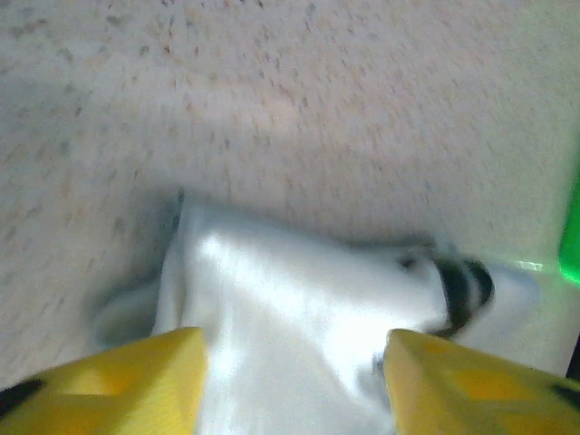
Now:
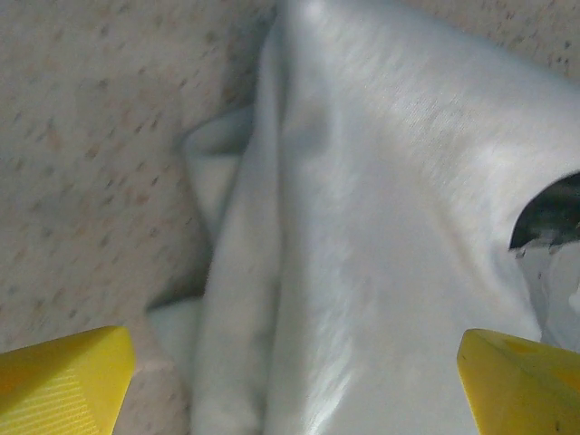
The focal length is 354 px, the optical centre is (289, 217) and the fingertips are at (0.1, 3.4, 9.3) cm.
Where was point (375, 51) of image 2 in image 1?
[260, 270]
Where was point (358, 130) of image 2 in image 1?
[244, 323]
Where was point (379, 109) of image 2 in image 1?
[262, 305]
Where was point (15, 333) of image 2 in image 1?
out of view
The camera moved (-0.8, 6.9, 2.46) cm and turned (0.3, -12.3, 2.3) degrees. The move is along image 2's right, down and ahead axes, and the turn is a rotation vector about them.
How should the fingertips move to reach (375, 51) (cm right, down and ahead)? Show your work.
Same point in image 1: (260, 270)
Lens distortion: small
Without the rotation = (260, 270) rotated by (-0.3, 12.3, -2.3) degrees = (339, 272)
Parallax in y = 272 − 51 = 221 px
Pixels from centre = 272 − 217 = 55 px
Depth = (focal length × move down − pixels from centre × move ahead) ÷ parallax = (354 × 6.9 − 55 × 2.46) ÷ 221 = (2442.6 − 135.3) ÷ 221 = 2307.3 ÷ 221 = 10.4 cm
Right of the camera = (x − centre x) × depth ÷ focal length = (375 − 289) × 10.4 ÷ 354 = 2.5 cm
Down from the camera = (y − centre y) × depth ÷ focal length = (51 − 217) × 10.4 ÷ 354 = -4.9 cm
Offset = (right, down, depth) − fingertips = (2.5, -4.9, 10.4) − (0.1, 3.4, 9.3) = (2.4, -8.3, 1.1) cm
If I closed now, would that point be between the fingertips? no
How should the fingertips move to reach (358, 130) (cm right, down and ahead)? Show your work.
Same point in image 1: (244, 323)
Lens distortion: small
Without the rotation = (244, 323) rotated by (-0.3, 12.3, -2.3) degrees = (325, 325)
Parallax in y = 325 − 130 = 195 px
Pixels from centre = 325 − 217 = 108 px
Depth = (focal length × move down − pixels from centre × move ahead) ÷ parallax = (354 × 6.9 − 108 × 2.46) ÷ 195 = (2442.6 − 265.68) ÷ 195 = 2176.92 ÷ 195 = 11.2 cm
Right of the camera = (x − centre x) × depth ÷ focal length = (358 − 289) × 11.2 ÷ 354 = 2.2 cm
Down from the camera = (y − centre y) × depth ÷ focal length = (130 − 217) × 11.2 ÷ 354 = -2.8 cm
Offset = (right, down, depth) − fingertips = (2.2, -2.8, 11.2) − (0.1, 3.4, 9.3) = (2.1, -6.2, 1.9) cm
If I closed now, would that point be between the fingertips? no
